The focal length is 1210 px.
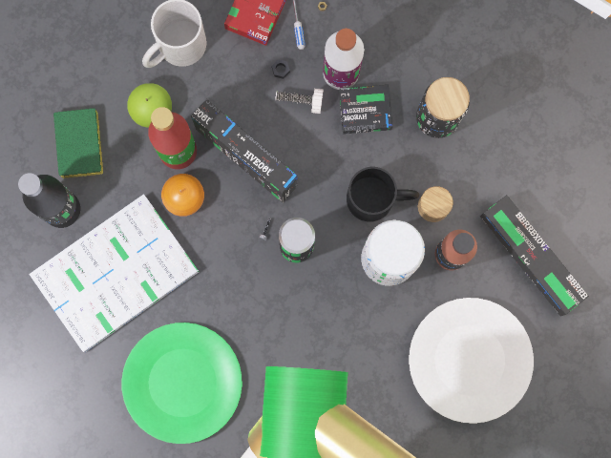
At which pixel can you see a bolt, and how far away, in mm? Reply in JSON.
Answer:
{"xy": [304, 98], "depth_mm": 1894}

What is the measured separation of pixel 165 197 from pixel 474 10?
22.68 inches

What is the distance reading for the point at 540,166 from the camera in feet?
6.261

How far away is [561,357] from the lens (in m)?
1.869

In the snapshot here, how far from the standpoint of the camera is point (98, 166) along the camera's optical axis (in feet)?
6.155

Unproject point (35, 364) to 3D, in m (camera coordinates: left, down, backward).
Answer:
(0.413, 0.209, -1.860)

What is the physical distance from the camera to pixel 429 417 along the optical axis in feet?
6.085

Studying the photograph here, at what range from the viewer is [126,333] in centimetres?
186.8

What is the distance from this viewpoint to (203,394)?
1.853 metres

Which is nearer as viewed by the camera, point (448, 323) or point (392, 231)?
point (392, 231)

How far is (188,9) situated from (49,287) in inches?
18.77

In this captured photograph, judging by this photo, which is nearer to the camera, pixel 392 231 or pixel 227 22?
pixel 392 231

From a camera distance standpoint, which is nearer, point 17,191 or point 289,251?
point 289,251

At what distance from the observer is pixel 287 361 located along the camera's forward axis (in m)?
1.864

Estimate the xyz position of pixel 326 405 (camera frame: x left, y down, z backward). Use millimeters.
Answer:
(-25, 217, -1490)

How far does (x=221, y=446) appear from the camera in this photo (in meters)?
1.846

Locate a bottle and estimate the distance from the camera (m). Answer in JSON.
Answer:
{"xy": [172, 138], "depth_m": 1.737}

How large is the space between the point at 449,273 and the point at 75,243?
22.76 inches

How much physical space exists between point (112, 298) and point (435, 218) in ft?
1.671
